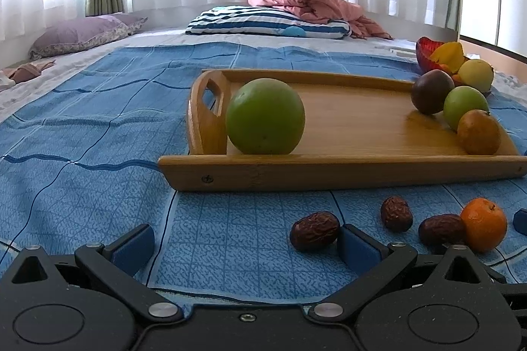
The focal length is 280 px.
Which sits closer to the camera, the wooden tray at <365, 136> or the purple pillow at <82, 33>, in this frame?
wooden tray
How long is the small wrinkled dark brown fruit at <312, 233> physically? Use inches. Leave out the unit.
1.1
